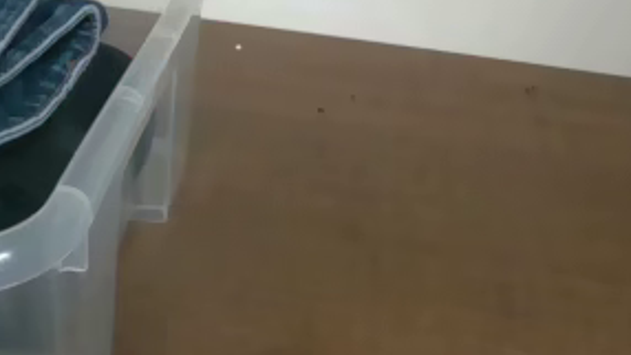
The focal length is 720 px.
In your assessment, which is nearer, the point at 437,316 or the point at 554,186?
the point at 437,316

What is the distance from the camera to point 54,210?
0.599 feet

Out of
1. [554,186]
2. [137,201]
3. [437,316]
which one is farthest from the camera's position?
[554,186]

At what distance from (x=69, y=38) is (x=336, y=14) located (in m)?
0.338

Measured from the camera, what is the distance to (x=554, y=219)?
0.433m

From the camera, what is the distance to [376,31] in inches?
24.42

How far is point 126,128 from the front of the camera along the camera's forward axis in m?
0.220

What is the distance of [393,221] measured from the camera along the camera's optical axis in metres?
0.416

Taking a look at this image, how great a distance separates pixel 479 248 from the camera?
15.93 inches

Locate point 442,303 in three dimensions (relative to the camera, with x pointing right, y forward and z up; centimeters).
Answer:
(6.3, 36.5, -6.2)

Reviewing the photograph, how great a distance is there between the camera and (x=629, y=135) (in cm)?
52.7

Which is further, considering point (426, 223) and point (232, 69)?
point (232, 69)

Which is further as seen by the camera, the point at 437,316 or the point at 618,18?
the point at 618,18

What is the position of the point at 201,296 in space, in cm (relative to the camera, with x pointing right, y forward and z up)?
(-5.5, 35.3, -5.6)

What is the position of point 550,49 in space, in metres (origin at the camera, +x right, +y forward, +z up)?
(0.202, 0.608, 0.111)

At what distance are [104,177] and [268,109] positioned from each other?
31.4 cm

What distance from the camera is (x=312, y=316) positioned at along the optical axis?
34.9cm

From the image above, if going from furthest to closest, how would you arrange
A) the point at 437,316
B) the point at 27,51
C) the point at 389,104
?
the point at 389,104
the point at 437,316
the point at 27,51

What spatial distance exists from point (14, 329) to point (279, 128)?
0.306 m

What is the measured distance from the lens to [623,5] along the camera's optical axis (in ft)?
1.897

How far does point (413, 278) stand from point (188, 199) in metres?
0.135

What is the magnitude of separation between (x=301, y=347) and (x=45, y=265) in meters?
0.177

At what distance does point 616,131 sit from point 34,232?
1.520ft
